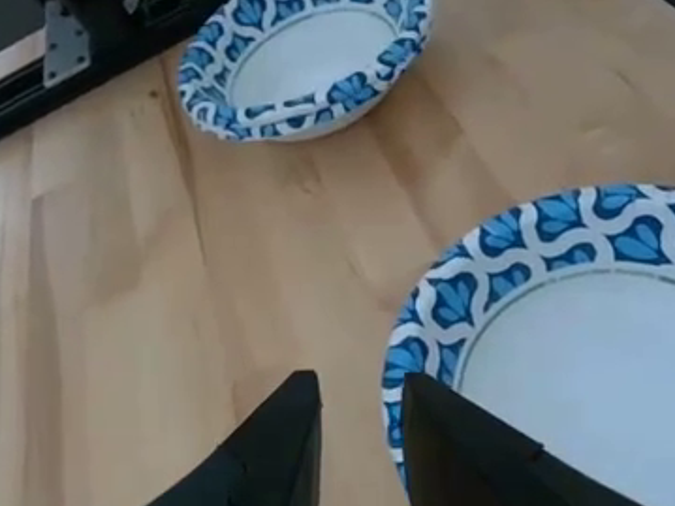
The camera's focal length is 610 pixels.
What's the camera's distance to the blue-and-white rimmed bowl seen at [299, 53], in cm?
I'd estimate 46.6 cm.

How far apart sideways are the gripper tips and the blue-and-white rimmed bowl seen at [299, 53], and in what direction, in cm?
Approximately 2.6 cm to the left.

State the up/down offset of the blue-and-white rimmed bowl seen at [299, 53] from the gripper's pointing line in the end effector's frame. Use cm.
7.1 cm up in the tool frame.

